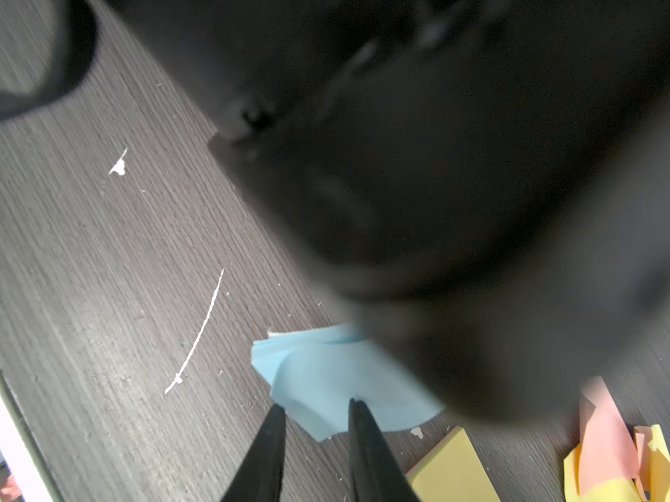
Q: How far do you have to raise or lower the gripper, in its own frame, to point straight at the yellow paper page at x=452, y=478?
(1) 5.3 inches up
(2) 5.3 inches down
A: 2
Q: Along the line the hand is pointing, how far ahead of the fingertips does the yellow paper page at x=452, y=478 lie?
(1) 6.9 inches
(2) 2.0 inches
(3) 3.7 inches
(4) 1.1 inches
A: 2
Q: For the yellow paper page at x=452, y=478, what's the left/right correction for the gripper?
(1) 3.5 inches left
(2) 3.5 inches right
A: 2
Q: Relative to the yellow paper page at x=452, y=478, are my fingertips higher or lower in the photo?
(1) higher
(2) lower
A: 1
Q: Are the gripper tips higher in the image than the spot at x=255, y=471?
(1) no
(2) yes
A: 2
